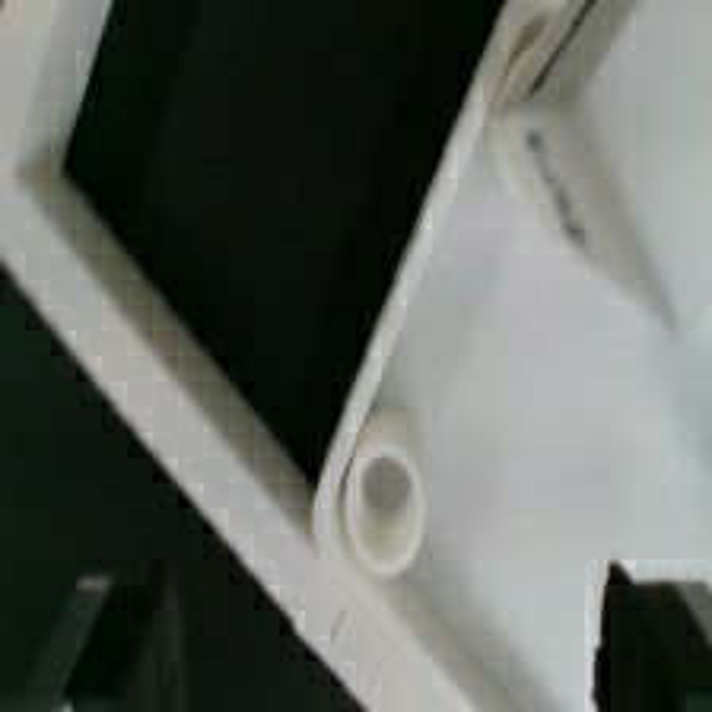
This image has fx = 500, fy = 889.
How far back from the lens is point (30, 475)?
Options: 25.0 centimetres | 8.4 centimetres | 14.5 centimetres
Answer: 25.0 centimetres
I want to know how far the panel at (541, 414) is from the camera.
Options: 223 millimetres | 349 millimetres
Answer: 223 millimetres
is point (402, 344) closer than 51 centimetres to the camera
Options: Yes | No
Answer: Yes
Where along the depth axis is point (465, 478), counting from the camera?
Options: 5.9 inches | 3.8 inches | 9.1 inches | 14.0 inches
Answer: 9.1 inches
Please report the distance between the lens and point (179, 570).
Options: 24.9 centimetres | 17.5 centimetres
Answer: 24.9 centimetres
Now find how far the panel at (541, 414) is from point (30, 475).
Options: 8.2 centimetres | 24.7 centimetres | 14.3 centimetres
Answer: 24.7 centimetres
